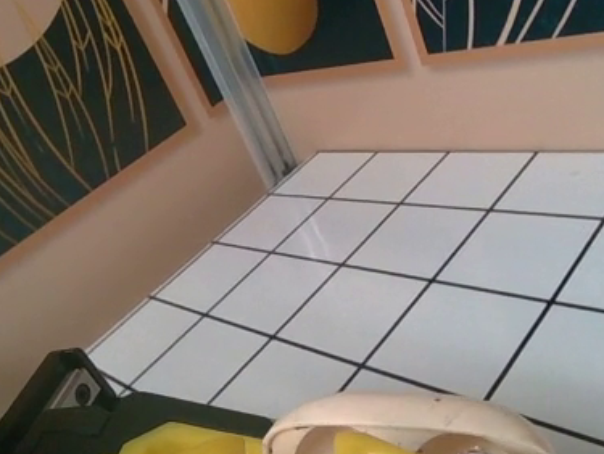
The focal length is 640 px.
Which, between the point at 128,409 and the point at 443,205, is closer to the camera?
the point at 128,409

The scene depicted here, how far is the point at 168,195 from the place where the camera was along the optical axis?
2.579 ft

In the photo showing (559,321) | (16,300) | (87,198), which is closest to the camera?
(559,321)

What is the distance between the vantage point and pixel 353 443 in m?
0.086

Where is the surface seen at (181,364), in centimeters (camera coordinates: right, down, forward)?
(-10.8, 12.3, 56.1)

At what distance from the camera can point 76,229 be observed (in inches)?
27.89

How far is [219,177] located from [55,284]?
254 millimetres

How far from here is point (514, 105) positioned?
0.617 m

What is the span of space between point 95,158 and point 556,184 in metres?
0.485

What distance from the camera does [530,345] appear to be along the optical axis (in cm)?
42.5

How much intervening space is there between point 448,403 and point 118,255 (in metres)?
0.676

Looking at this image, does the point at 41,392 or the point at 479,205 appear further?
the point at 479,205

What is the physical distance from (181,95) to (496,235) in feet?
1.430

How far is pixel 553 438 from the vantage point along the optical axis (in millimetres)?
361

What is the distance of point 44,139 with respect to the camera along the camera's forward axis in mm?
678

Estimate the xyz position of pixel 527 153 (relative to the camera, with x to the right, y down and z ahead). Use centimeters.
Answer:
(22.0, -7.1, 63.2)

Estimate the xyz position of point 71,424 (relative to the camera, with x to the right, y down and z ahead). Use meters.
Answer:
(-0.053, 0.045, 0.143)

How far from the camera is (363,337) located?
0.496 meters

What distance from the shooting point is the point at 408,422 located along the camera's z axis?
0.110 metres

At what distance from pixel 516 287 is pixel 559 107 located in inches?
8.04

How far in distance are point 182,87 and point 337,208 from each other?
261mm

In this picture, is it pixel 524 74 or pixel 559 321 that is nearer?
pixel 559 321

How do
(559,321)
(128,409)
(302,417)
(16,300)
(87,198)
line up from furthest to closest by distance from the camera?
(87,198)
(16,300)
(559,321)
(128,409)
(302,417)
